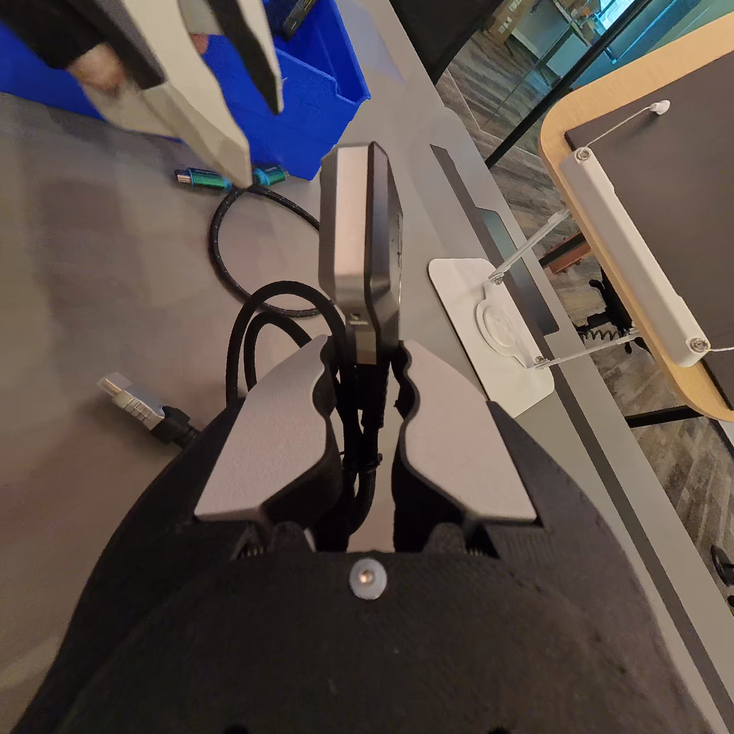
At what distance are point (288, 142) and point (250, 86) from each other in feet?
0.181

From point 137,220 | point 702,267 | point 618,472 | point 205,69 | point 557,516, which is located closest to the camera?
point 557,516

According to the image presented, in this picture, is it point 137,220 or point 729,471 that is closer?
point 137,220

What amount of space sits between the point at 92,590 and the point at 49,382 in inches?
7.04

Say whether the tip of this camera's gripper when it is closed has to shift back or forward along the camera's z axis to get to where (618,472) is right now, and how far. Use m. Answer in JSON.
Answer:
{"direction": "forward", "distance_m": 0.326}

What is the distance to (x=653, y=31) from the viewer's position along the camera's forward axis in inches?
152.81

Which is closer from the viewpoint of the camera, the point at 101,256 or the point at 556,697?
the point at 556,697

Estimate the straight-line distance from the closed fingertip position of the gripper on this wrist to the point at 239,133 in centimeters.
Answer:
11.9

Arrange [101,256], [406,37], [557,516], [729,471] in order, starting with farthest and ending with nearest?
[729,471]
[406,37]
[101,256]
[557,516]

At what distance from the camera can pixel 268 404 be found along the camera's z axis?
3.51 inches

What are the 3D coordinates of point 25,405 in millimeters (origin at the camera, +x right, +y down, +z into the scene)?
(-179, 20, 162)

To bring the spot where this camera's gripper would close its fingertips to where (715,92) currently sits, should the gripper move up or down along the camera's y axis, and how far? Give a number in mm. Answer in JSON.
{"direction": "up", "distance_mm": 238}

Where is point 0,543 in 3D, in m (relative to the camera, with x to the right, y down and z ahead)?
(-0.168, 0.081, 0.141)

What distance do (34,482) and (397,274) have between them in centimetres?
20.4

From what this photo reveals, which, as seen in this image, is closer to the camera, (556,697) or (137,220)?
(556,697)

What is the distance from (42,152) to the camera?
21.0 cm

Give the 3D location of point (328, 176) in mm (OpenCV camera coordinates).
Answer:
(-9, -47, 76)

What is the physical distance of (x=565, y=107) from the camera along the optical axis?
0.306 metres

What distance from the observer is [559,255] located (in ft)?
5.836

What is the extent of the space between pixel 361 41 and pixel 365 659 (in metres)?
0.820

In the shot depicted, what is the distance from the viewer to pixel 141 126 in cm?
14.3

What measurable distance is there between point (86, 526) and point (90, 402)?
6.5 centimetres

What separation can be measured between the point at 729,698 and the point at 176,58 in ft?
2.703

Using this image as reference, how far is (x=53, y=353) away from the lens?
176 mm

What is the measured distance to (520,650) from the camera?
1.66 inches

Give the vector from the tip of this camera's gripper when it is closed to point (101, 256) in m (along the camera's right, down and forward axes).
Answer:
(-0.178, -0.064, 0.063)

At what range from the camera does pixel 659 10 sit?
148.43 inches
